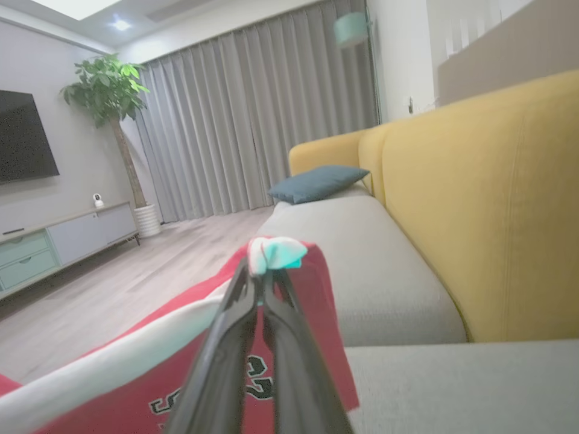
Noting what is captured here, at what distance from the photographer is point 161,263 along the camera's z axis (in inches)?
88.03

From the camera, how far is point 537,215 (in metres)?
0.427

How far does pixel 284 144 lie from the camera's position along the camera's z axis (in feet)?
12.031

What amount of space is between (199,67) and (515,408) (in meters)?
4.063

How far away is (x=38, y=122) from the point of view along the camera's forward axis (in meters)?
2.367

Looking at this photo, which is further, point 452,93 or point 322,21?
point 322,21

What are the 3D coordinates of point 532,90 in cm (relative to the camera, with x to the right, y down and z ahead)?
(34.8, -18.1, 46.5)

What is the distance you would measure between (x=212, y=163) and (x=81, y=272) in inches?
79.47

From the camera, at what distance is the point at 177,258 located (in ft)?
7.535

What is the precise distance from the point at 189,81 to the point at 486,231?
3887 mm

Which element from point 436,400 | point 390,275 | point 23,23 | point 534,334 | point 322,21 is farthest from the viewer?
point 322,21

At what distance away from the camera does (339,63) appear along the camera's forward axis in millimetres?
3419

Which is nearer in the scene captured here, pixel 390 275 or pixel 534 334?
pixel 534 334

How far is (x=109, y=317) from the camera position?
4.764 feet

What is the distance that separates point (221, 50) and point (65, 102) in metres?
1.782

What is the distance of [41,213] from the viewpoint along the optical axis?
7.647 ft

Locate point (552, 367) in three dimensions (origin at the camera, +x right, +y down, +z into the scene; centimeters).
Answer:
(28.7, 16.4, 33.0)
